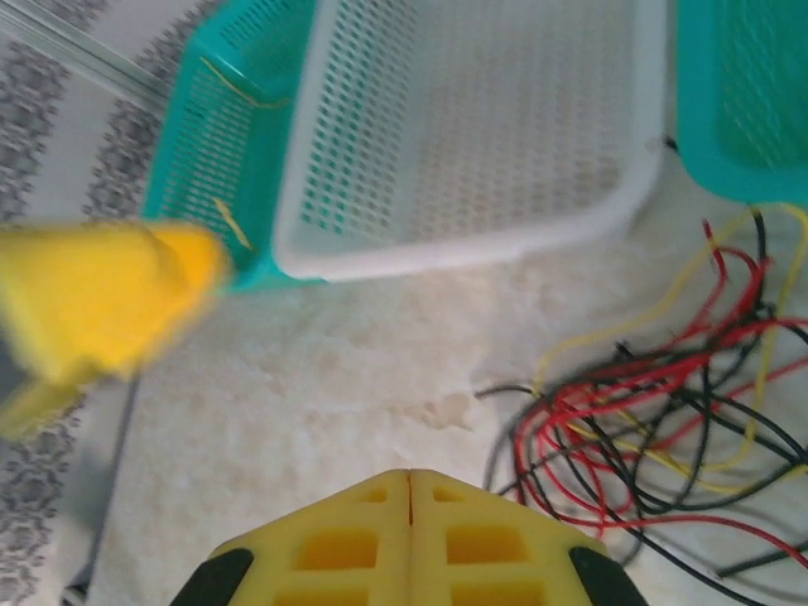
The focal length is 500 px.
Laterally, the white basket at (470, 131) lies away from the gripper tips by 55 millimeters to the right.
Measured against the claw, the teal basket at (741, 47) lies right.
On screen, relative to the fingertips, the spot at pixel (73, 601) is lower.
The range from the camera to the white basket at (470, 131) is 409 millimeters.
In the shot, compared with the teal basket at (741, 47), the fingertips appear lower.
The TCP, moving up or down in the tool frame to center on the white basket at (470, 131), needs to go 26 millimeters up.
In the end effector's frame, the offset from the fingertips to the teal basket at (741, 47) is 157 millimeters to the right, 82 millimeters up and 189 millimeters forward.
